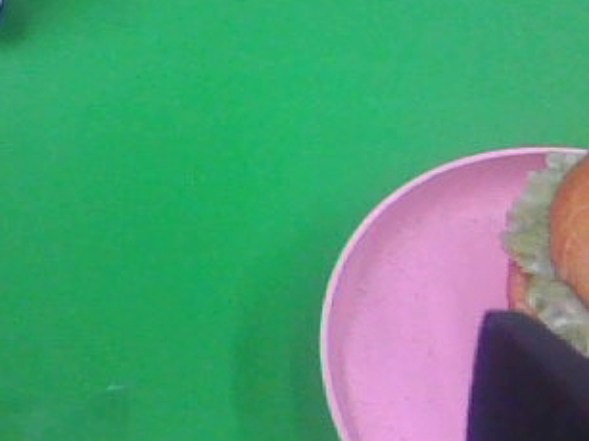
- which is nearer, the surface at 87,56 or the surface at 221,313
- The surface at 221,313.
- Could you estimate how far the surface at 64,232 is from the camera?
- About 17.0in.
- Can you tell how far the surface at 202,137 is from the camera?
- About 18.5in.
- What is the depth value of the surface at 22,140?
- About 18.3in.
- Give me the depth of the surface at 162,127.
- About 18.6in.
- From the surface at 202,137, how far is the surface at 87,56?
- About 3.4in.
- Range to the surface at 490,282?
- About 16.7in.
